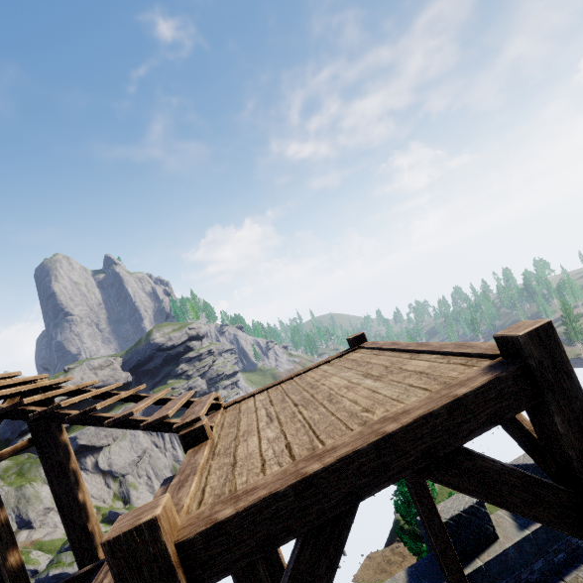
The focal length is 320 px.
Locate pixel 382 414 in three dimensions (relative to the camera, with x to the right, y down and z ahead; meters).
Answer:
(0.73, 1.01, 2.50)

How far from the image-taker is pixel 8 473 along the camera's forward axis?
187ft

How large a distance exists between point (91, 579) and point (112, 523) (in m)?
69.3

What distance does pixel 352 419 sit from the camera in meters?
2.65

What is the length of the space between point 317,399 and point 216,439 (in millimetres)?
1327

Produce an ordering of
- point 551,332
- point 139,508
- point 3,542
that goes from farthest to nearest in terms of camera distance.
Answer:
point 3,542
point 551,332
point 139,508

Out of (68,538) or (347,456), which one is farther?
(68,538)

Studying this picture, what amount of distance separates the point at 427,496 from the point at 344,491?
16.9 ft

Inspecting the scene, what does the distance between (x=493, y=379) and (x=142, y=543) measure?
8.08 ft

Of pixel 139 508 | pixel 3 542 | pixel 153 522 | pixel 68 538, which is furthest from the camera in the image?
pixel 68 538

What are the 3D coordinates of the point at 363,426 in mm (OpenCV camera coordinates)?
(535, 1016, 2292)

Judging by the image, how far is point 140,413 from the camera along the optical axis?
74659mm

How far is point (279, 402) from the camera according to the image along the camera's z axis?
4.37 m

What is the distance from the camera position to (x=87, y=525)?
4.77 m

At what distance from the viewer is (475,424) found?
2156mm

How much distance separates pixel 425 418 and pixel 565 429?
106 cm

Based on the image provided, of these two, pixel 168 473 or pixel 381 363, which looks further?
pixel 168 473

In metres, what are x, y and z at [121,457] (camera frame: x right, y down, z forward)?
(-35.77, 35.59, 66.88)

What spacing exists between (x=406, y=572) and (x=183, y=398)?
22.8ft

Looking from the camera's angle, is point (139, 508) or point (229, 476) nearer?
point (139, 508)

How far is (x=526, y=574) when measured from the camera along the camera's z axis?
662cm

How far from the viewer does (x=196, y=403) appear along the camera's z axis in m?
5.03

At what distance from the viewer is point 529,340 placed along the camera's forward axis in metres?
2.26
